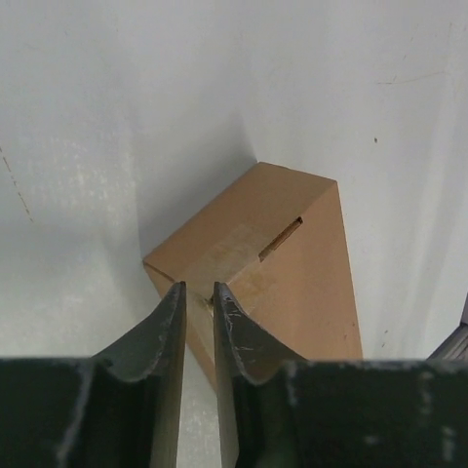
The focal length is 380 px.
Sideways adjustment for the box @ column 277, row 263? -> 36 millimeters to the right
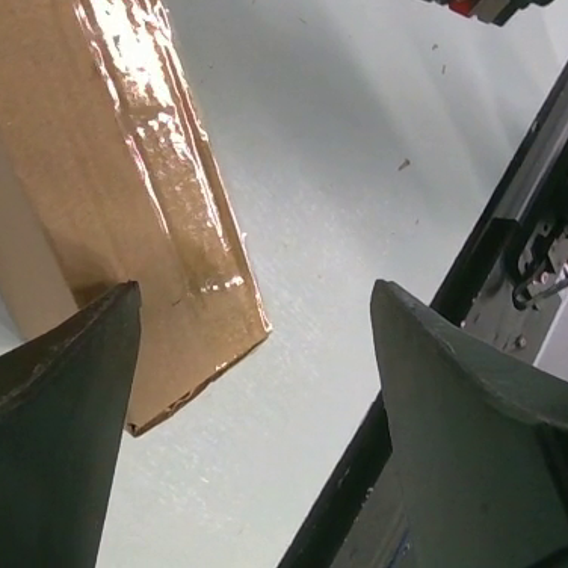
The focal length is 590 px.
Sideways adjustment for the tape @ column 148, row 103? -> 26 millimeters to the left
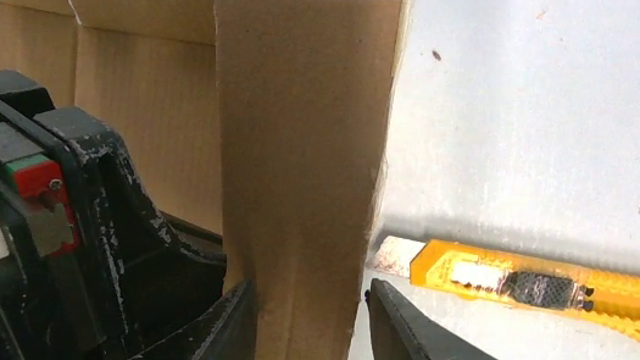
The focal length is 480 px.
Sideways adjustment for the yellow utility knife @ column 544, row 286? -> 97 millimeters to the right
